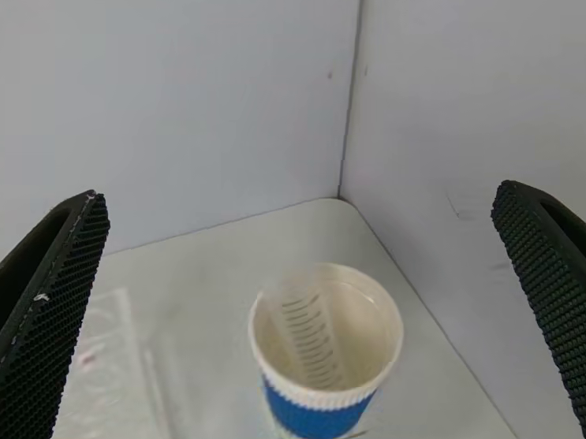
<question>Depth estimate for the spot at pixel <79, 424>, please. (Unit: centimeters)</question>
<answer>29.5 centimeters</answer>
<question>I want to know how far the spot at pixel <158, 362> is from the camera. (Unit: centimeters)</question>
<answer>34.0 centimeters</answer>
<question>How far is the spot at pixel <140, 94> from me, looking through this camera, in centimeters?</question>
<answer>32.3 centimeters</answer>
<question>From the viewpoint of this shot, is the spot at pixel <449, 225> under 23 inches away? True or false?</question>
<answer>true</answer>
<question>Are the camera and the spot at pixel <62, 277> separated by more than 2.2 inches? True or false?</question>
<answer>true</answer>
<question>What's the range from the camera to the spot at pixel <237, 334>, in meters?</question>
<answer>0.357 meters</answer>
